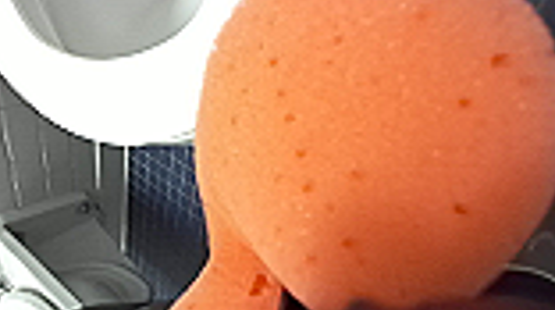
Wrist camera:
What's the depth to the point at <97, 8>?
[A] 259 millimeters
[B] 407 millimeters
B
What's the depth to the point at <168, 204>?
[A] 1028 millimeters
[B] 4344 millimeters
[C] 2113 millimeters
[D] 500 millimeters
A
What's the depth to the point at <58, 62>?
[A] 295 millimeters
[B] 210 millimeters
A
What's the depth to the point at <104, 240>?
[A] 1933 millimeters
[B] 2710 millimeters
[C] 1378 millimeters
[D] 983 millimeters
D
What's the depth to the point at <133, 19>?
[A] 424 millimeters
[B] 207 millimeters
A
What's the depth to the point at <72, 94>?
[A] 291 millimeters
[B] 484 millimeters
A
